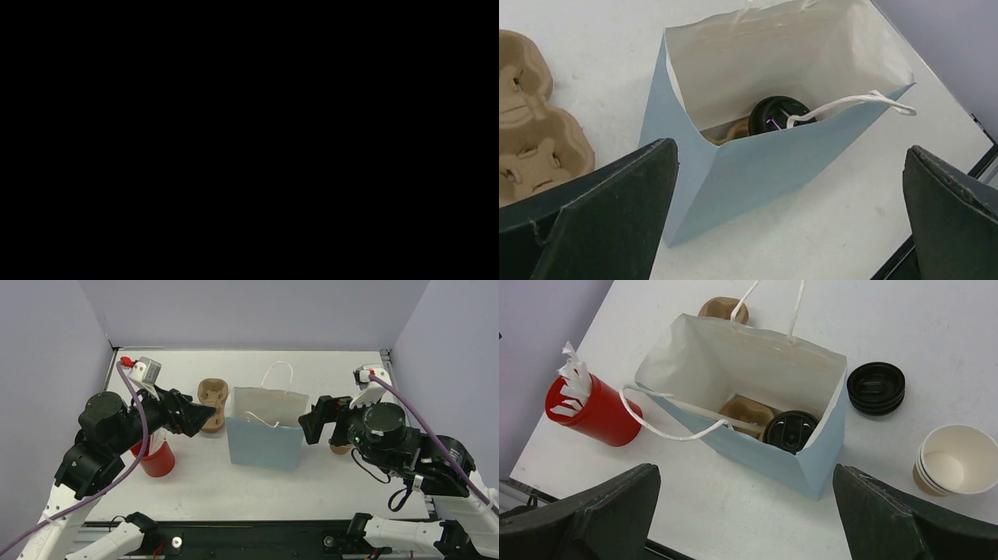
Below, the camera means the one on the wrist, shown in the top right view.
Should the TCP slide left or right to align with the tan tray at (514, 123)?
=> left
tcp to the tan tray at (514, 123) along the approach axis, how far
Report lengths in inches.
=> 6.7
